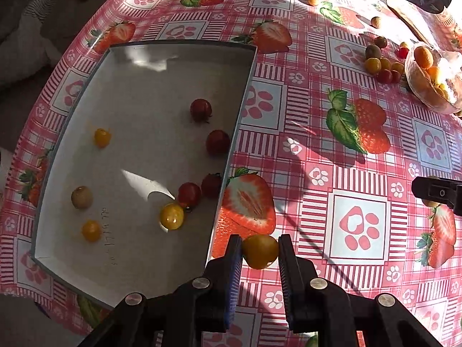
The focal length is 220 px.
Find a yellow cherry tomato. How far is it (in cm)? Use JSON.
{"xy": [260, 250], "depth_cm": 11.3}
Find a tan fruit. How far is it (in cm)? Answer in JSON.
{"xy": [81, 197], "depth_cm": 17.4}
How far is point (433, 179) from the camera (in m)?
0.146
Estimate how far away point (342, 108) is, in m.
0.244
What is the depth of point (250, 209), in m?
0.209
